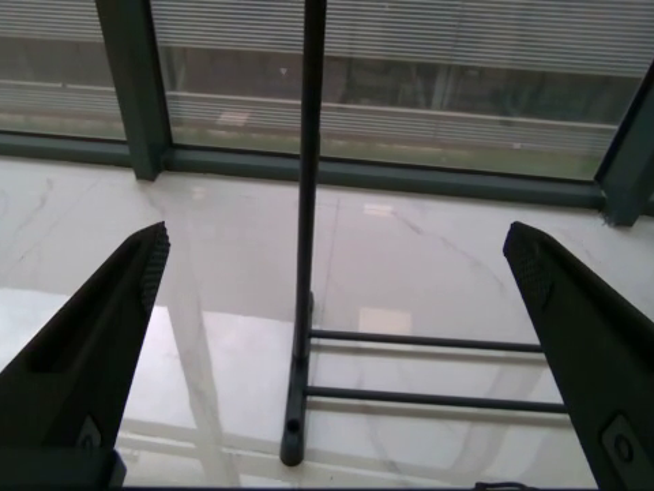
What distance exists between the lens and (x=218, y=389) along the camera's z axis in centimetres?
86.8

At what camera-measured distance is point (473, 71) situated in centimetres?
132.3

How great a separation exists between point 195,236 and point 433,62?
85.5 cm

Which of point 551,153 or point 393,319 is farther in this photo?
point 551,153

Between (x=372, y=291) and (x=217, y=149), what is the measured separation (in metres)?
0.771

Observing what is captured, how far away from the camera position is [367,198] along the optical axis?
4.789ft

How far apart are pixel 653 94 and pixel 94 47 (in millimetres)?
1624

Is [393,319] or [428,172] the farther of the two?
[428,172]

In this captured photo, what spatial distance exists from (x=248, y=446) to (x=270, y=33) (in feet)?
3.630

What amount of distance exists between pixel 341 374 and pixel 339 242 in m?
0.446

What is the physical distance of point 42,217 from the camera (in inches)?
49.03

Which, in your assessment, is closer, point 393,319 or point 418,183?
point 393,319

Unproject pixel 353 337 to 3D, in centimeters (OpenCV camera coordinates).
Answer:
(5.6, 19.9, 96.3)

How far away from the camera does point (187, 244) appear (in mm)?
1210

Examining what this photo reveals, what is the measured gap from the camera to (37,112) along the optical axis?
1469 millimetres

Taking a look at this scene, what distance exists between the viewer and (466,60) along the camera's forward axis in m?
1.307

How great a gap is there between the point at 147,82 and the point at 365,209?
77.0cm

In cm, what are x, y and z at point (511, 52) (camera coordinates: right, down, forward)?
(52.0, -54.6, 128.8)

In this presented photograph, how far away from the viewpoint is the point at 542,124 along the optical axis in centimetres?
140.2

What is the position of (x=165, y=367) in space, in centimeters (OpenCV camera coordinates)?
(-33.3, 25.2, 89.5)

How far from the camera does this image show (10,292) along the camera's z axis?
3.319 feet
